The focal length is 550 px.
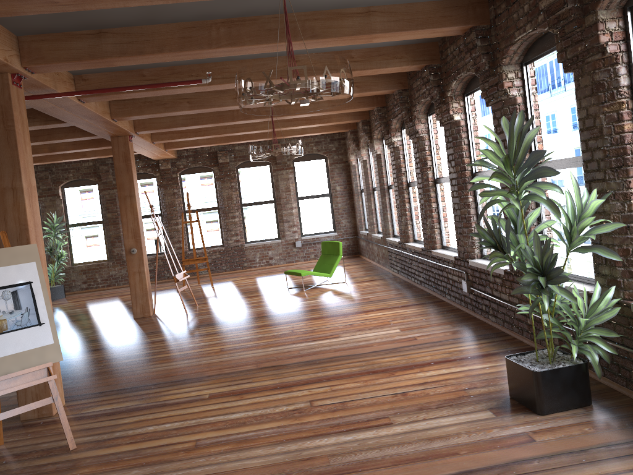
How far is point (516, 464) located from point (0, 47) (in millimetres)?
4850

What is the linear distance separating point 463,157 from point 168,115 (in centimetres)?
426

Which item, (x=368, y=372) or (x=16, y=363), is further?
(x=368, y=372)

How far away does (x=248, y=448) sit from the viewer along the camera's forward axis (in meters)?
3.79

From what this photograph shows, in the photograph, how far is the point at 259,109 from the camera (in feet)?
13.2

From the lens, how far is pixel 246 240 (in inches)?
566

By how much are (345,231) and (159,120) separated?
6.59 meters

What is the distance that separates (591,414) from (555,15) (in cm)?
280

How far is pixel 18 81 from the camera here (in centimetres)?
500

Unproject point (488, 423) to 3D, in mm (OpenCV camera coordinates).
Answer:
(1168, 1437, 3729)

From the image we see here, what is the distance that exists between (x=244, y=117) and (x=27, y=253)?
18.2 feet

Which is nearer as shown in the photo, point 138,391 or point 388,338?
point 138,391

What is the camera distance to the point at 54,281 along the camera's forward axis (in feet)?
43.2

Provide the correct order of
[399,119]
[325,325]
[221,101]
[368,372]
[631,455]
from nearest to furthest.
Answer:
1. [631,455]
2. [368,372]
3. [325,325]
4. [221,101]
5. [399,119]

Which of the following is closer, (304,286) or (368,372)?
(368,372)

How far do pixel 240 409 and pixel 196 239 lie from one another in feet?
33.1

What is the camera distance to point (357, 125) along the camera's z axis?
12.5m

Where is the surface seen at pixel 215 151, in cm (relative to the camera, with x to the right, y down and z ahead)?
(-260, -157, 1407)

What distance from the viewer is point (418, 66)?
6.76 m

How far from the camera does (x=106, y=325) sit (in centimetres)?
900

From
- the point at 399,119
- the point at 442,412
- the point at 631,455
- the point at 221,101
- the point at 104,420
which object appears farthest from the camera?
the point at 399,119

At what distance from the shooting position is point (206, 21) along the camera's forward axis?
16.4 ft

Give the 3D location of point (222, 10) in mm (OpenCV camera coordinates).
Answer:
(-825, -1766, 4791)
